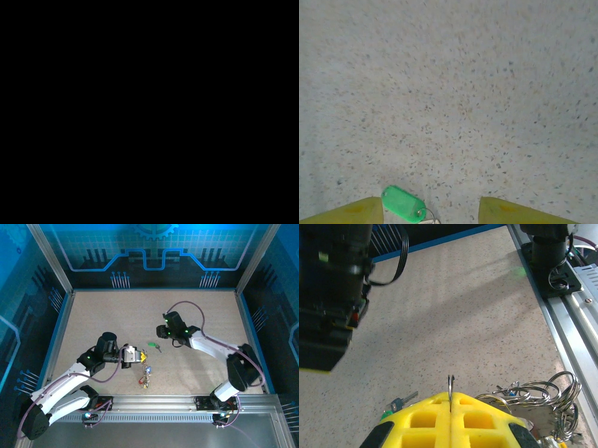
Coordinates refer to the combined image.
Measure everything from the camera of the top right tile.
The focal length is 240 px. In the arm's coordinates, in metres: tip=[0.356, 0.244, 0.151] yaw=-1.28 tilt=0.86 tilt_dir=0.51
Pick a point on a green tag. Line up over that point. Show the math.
Green tag: pixel (403, 203)
Where the gripper would land: (466, 211)
Error right in the picture ~ -0.060 m
Error up in the picture ~ 0.009 m
Picture right, in the arm's axes = (cos(yaw), sin(yaw)) = (cos(-1.28), sin(-1.28)) = (0.287, -0.958)
Picture up, in the arm's axes = (-sin(yaw), cos(yaw)) = (0.958, 0.287)
Move = error right * picture right + error up * picture up = -0.060 * (0.287, -0.958) + 0.009 * (0.958, 0.287) = (-0.009, 0.060) m
Goal = tip + move = (0.356, 0.244) + (-0.009, 0.060) = (0.347, 0.304) m
Length of the move = sqrt((-0.009)**2 + 0.060**2) = 0.061 m
Lined up to begin with (within 0.02 m)? 0.061 >= 0.02, so no
